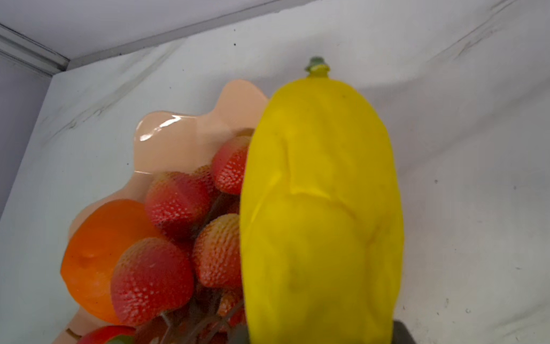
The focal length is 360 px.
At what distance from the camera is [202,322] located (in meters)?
0.189

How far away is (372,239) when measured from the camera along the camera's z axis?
0.076 meters

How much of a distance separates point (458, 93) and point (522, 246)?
91 millimetres

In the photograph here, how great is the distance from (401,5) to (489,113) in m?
0.106

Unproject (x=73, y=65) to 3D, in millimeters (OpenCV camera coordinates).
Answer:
(-325, -167, 619)

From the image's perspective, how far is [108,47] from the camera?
559 mm

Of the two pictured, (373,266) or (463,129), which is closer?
(373,266)

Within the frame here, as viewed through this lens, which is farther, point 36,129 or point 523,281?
point 36,129

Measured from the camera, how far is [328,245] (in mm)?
73

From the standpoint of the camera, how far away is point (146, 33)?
500mm

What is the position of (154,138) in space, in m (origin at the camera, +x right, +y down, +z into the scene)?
(-0.091, -0.026, 0.290)

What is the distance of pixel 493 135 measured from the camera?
0.197 meters

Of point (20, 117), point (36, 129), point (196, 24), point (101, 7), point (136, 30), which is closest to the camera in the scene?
point (196, 24)

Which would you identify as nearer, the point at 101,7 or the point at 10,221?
the point at 101,7

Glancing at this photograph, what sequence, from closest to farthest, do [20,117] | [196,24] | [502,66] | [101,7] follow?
1. [502,66]
2. [196,24]
3. [101,7]
4. [20,117]

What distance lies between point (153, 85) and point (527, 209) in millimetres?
381

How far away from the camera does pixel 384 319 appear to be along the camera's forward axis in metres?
0.077

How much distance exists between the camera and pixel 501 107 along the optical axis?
197mm

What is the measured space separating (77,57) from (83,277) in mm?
482

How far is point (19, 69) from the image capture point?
0.610m

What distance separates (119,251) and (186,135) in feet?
0.288

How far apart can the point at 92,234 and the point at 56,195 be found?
0.902ft

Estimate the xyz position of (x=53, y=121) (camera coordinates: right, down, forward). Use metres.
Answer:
(-0.310, -0.070, 0.549)
